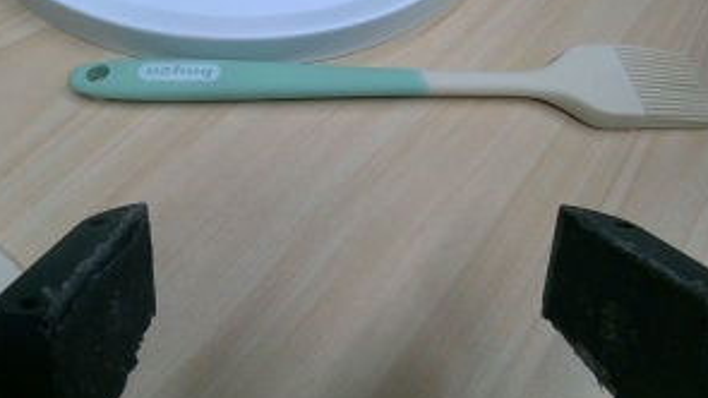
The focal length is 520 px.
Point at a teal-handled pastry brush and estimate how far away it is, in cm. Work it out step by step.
Pixel: (373, 82)
Edge pixels: (70, 86), (702, 86)
Size in the image = 702 - 70 = 632 px
Actual size ≈ 20.3 cm
Distance = focal length * actual size / size in the image = 520 * 20.3 / 632 = 16.7 cm
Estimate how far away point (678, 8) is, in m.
0.199
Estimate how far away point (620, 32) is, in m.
0.190
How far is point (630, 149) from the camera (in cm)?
16.3
